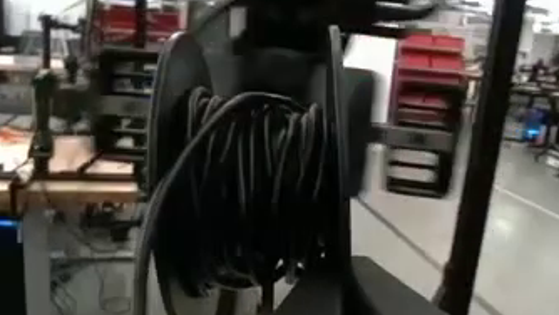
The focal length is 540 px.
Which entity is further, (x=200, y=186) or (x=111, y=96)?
(x=111, y=96)

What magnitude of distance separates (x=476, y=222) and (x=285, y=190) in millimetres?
725

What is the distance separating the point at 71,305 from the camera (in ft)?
8.50

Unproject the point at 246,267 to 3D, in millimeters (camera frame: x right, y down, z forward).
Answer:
(-7, 24, 117)

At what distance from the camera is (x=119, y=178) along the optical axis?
7.186 ft

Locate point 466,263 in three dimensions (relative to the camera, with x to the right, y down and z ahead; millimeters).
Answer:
(277, 158, 789)

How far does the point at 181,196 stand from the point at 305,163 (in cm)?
2.8

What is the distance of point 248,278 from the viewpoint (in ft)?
0.39

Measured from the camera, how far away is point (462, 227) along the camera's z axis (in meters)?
0.79

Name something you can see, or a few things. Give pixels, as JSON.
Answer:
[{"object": "cord windings", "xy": [255, 191]}]

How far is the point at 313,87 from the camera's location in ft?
0.87

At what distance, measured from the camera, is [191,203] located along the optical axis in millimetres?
118

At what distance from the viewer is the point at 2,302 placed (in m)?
2.23

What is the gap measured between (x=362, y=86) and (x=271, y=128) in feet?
0.44

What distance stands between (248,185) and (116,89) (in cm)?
17.9

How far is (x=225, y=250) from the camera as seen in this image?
11.8cm
